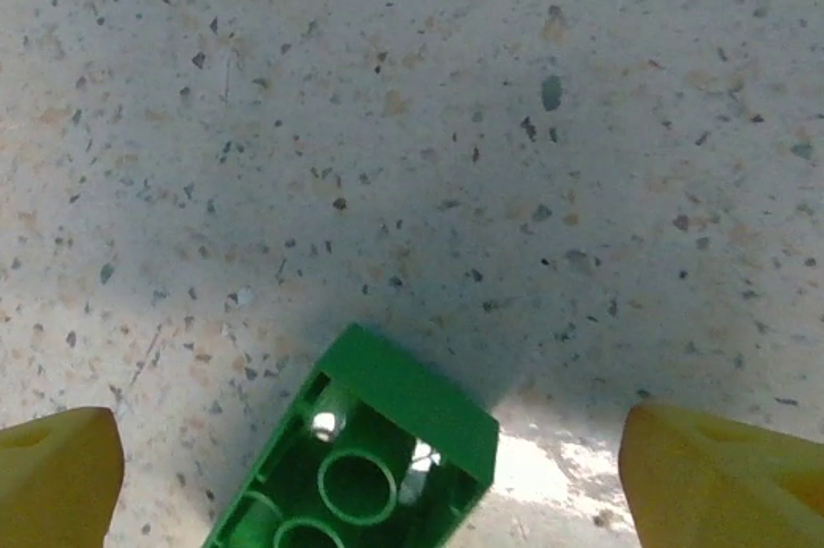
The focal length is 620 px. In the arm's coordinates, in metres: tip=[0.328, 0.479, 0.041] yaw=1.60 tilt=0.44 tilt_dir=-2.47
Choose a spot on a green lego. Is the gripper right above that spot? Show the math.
Green lego: pixel (377, 463)
Where the gripper would land: (376, 427)
Gap right in the image ≈ 0.000 m
Gap up in the image ≈ -0.005 m
Image right, in the arm's axes = (cos(yaw), sin(yaw)) = (cos(1.60), sin(1.60)) = (-0.029, 1.000)
Image up, in the arm's axes = (-sin(yaw), cos(yaw)) = (-1.000, -0.029)
Move = gap right × image right + gap up × image up = 0.000 × (-0.029, 1.000) + (-0.005) × (-1.000, -0.029) = (0.005, 0.000) m
Goal = tip + move = (0.328, 0.479) + (0.005, 0.000) = (0.333, 0.479) m
Distance to move = √(0.005² + 0.000²) = 0.005 m
Lined up (within 0.02 m)? 0.005 < 0.02, so yes
